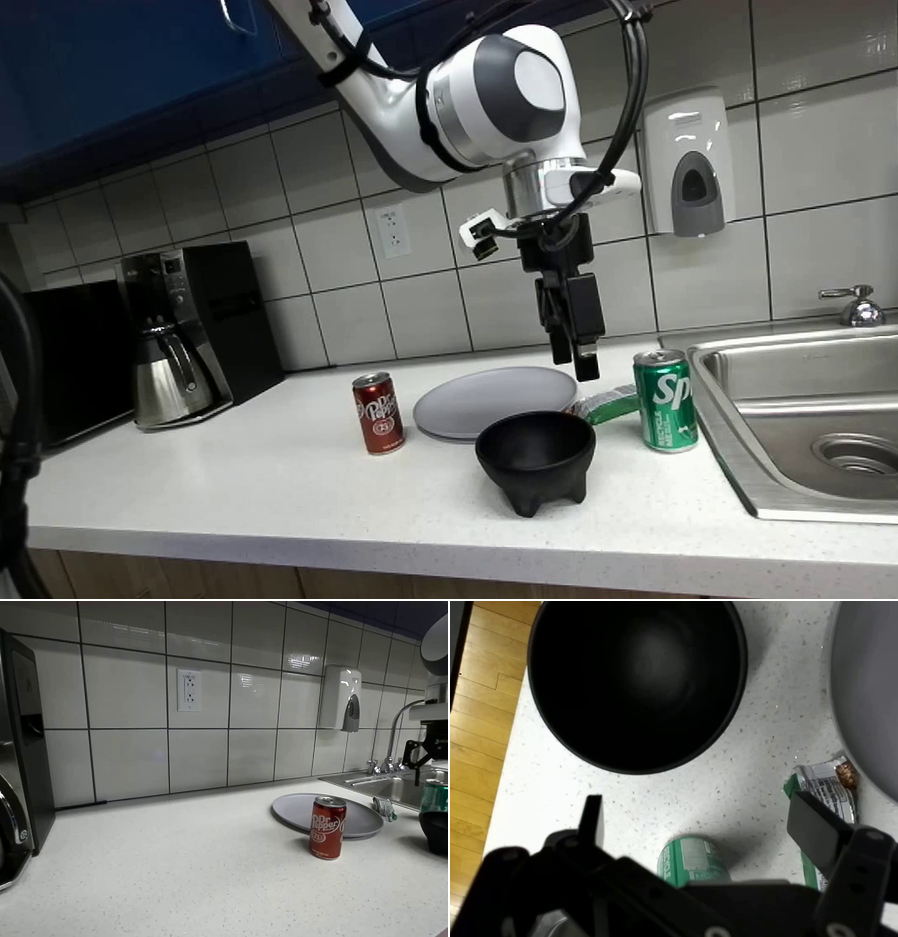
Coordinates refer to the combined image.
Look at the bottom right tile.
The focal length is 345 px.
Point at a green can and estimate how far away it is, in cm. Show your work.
Position in the image: (692, 860)
Endpoints: (657, 863), (721, 857)
Size in pixels = √((721 - 657)² + (863 - 857)²) = 64 px
Actual size ≈ 5.0 cm
Distance from the camera = focal length × actual size / size in pixels = 345 × 5.0 / 64 = 27.0 cm
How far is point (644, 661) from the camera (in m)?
0.24
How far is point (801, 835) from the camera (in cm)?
14.5
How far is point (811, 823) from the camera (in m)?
0.14
